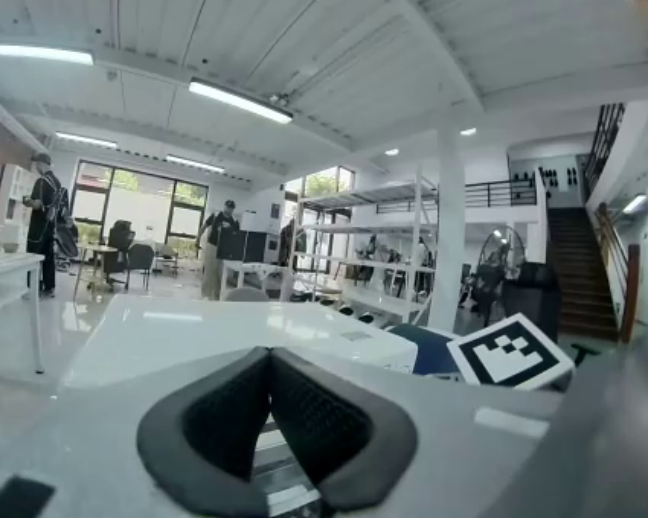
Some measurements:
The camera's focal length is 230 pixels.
Depth-wise, which is further back, the spot at x=134, y=139 or the spot at x=438, y=113?
=> spot at x=134, y=139
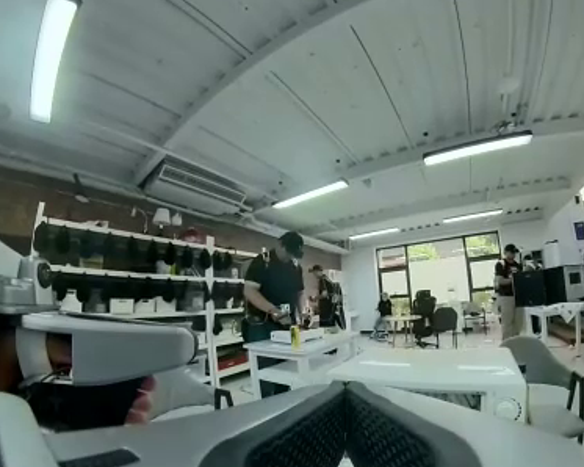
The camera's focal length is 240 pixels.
Depth-wise, which is further back, the spot at x=486, y=104 or the spot at x=436, y=311?
=> spot at x=436, y=311
